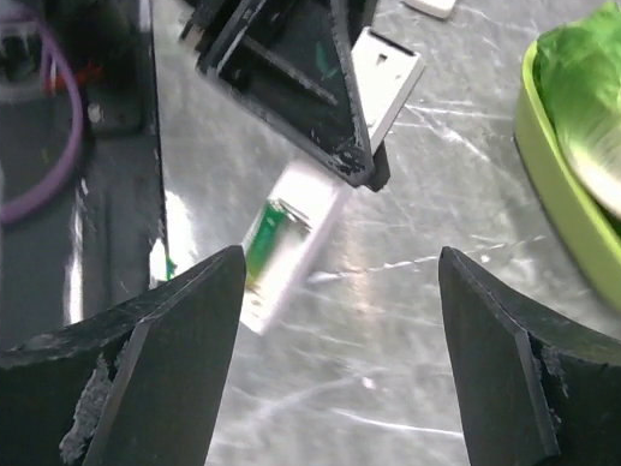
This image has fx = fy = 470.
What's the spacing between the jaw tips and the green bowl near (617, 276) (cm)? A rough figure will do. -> 28 cm
